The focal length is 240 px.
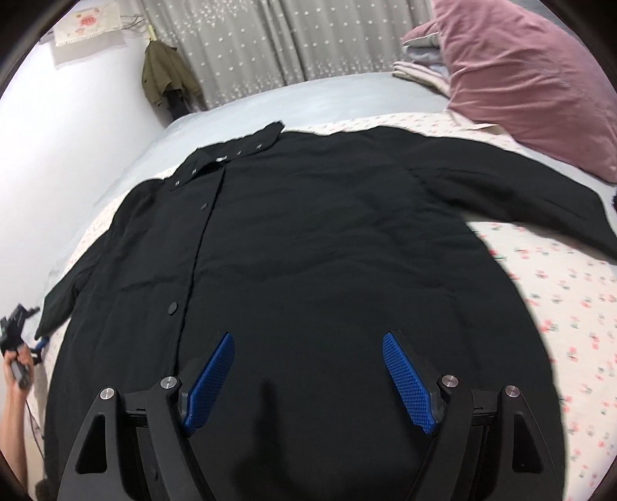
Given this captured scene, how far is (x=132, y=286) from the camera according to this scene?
0.907ft

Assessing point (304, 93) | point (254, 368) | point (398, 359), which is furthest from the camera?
point (304, 93)

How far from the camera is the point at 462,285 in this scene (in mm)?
158

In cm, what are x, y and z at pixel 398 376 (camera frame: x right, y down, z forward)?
(3.9, 4.6, 9.3)

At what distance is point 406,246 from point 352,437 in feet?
0.52

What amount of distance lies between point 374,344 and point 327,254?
9.4cm

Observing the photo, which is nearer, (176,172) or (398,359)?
(398,359)

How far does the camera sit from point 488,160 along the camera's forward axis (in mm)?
197

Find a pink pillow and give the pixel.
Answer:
[532,77]

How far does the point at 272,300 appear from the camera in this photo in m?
0.20

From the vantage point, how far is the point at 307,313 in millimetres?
186

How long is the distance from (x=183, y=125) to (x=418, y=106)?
135.6 cm

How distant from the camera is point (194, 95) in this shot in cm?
159.8

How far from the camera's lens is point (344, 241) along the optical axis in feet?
0.73

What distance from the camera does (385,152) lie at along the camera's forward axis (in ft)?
0.99

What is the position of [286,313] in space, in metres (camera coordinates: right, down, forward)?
(-0.018, 0.034, 0.191)

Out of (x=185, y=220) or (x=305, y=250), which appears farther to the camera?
(x=185, y=220)

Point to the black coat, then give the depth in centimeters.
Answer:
[309,239], 23.7 centimeters

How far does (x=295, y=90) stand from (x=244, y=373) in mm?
1220
